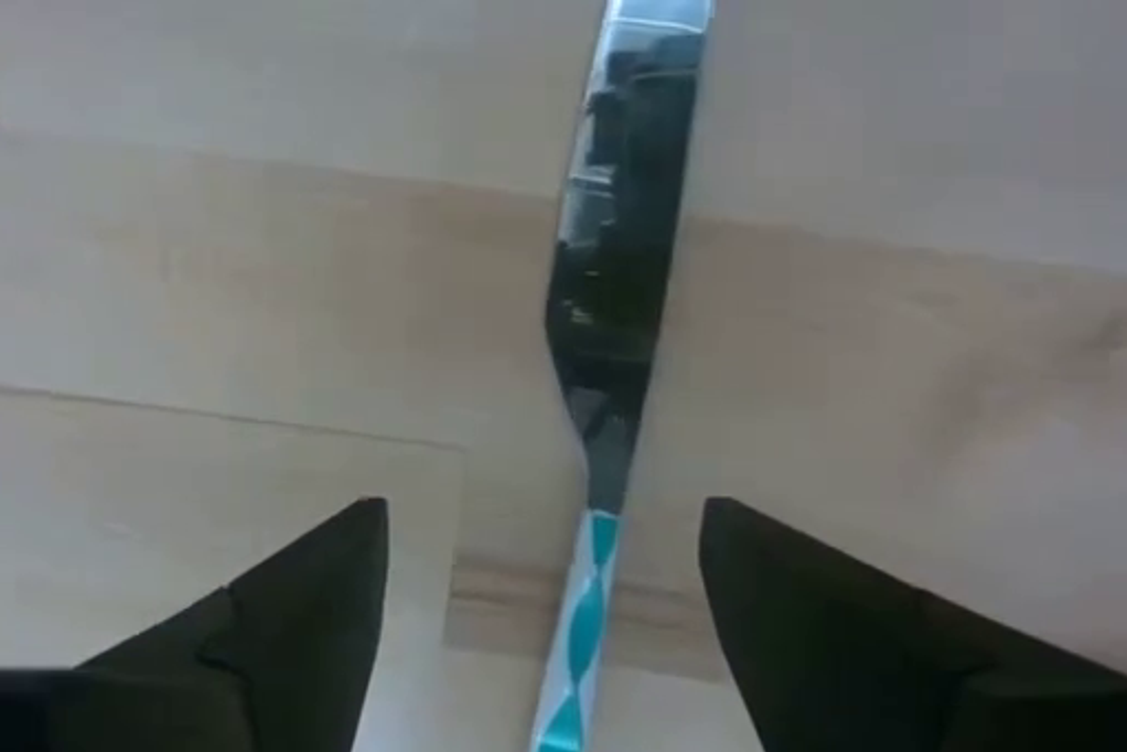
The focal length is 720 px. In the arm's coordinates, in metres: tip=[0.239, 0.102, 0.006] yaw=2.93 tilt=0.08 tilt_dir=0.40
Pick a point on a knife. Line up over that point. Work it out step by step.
Knife: at (596, 477)
Where the gripper would land: (546, 463)
Offset right in the picture ≈ 0.009 m
Offset up in the picture ≈ -0.002 m
Picture right, in the arm's axes = (cos(yaw), sin(yaw)) = (cos(2.93), sin(2.93)) = (-0.978, 0.210)
Picture up, in the arm's axes = (-sin(yaw), cos(yaw)) = (-0.210, -0.978)
Move = offset right · picture right + offset up · picture up = 0.009 · (-0.978, 0.210) + (-0.002) · (-0.210, -0.978) = (-0.008, 0.004) m
Target = tip + move = (0.239, 0.102) + (-0.008, 0.004) = (0.231, 0.106) m
Distance to move = √((-0.008)² + 0.004²) = 0.009 m
Lined up before the move (within 0.02 m)? 0.009 < 0.02, so yes
